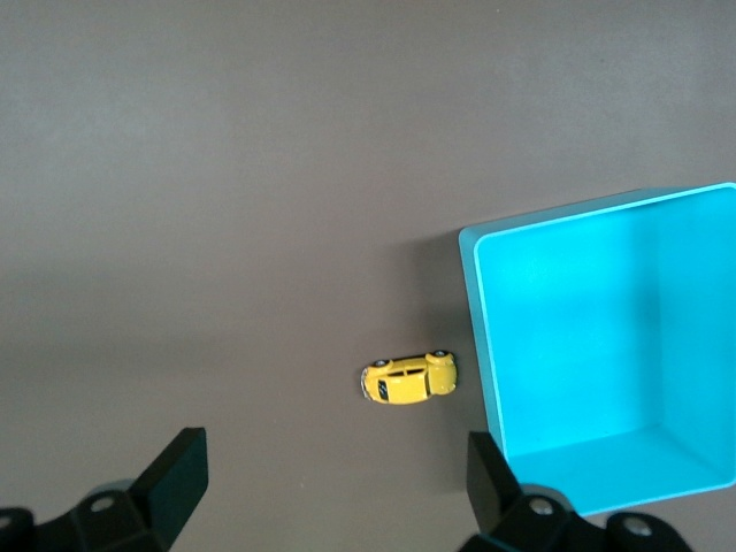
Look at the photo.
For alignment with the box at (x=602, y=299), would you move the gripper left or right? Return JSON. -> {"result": "right"}
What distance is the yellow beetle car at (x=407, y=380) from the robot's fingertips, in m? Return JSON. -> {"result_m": 0.338}
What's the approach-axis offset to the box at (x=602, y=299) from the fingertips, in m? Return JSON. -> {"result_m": 0.348}
